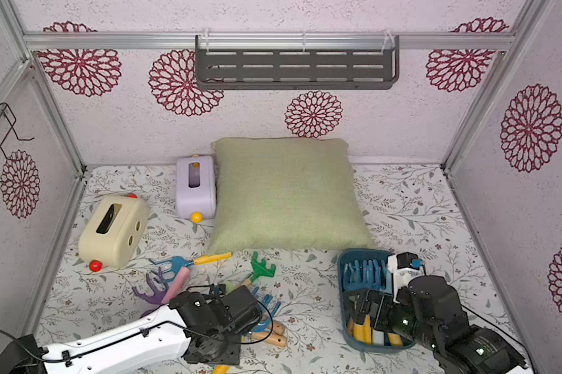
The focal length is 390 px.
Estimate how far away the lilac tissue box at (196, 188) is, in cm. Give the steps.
Physical size ≈ 10.8 cm
Opposite edges: (176, 188), (215, 188)
Apparent size = 215 − 176 = 39 px
Distance from the camera = focal length × physical size / apparent size = 390 × 10.8 / 39 = 108.0 cm
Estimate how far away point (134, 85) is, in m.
1.07
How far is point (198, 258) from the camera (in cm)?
102.3
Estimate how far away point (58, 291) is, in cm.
96.8
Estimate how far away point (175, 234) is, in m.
1.08
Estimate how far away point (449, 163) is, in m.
1.25
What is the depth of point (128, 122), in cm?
115.7
